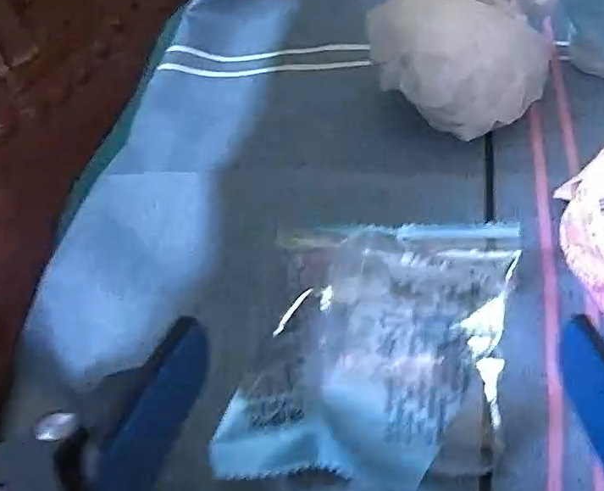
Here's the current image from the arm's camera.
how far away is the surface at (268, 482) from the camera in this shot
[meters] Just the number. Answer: 0.147
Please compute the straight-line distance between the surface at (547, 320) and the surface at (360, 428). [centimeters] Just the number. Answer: 7.4
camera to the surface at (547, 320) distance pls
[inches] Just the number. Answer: 6.1
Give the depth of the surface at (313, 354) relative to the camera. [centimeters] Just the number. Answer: 12.6
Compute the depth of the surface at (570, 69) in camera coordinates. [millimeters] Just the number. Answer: 215
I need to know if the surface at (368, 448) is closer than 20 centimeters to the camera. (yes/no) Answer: yes
